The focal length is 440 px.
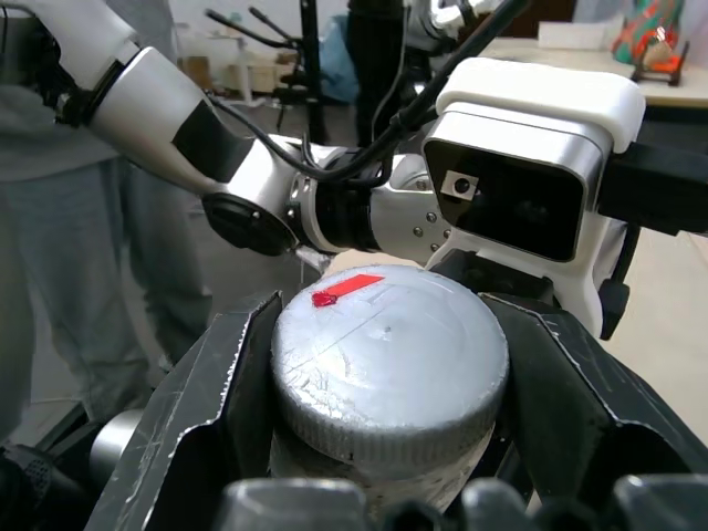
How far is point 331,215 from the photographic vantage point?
27.2 centimetres

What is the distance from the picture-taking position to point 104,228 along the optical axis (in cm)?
85.3

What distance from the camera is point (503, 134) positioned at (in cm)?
10.3

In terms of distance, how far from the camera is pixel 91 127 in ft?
0.823

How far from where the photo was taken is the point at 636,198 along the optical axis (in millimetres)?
98

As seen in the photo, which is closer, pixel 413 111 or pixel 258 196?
pixel 413 111

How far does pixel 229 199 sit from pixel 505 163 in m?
0.201

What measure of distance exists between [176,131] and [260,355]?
0.222 m

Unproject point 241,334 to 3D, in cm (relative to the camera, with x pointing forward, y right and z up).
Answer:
(7.4, -1.8, -1.2)

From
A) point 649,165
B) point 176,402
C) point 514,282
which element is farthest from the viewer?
point 514,282

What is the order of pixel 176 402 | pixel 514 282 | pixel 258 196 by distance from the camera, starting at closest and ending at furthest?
pixel 176 402 < pixel 514 282 < pixel 258 196

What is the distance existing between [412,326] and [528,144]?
5.1 cm

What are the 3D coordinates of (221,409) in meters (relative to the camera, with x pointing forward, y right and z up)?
(0.060, -0.018, -0.020)

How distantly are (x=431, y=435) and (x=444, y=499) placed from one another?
0.022m

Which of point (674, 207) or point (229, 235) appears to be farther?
point (229, 235)

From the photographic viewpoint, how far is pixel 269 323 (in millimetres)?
83

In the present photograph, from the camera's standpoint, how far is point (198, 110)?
0.870ft

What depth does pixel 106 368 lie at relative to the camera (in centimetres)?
96.1

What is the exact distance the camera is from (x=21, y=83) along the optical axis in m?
0.239

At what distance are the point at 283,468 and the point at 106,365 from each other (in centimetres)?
103.8

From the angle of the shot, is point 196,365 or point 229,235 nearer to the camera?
point 196,365

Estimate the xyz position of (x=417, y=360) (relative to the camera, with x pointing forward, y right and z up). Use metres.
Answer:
(0.076, 0.012, -0.016)

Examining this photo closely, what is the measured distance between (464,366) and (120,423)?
0.344 metres
